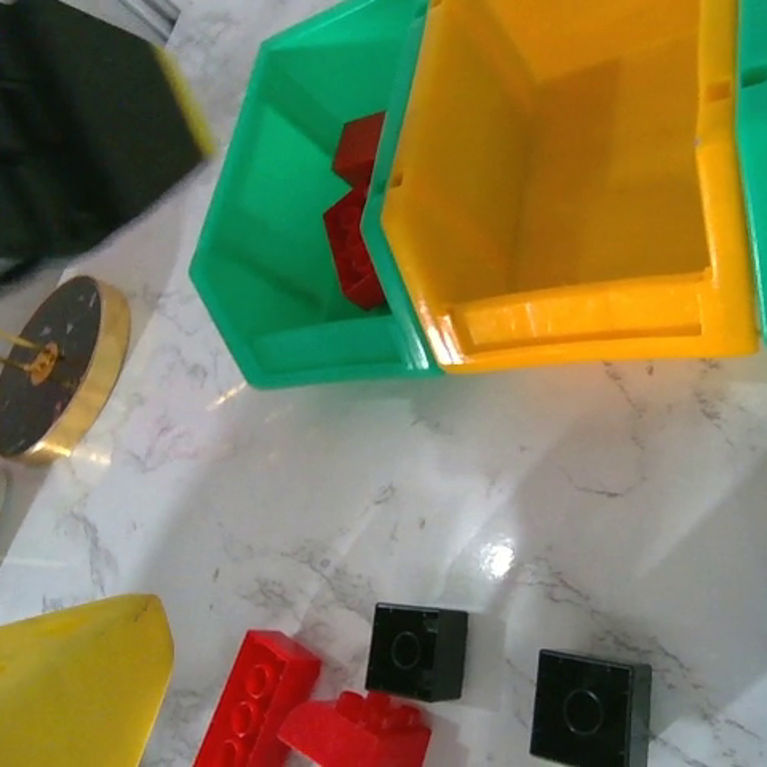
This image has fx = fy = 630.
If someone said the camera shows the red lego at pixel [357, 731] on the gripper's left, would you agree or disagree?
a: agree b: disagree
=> a
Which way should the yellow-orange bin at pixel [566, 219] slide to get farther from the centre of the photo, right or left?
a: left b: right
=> b
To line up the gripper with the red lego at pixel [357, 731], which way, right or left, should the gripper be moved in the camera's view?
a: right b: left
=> b
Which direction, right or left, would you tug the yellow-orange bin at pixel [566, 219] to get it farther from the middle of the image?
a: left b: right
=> b
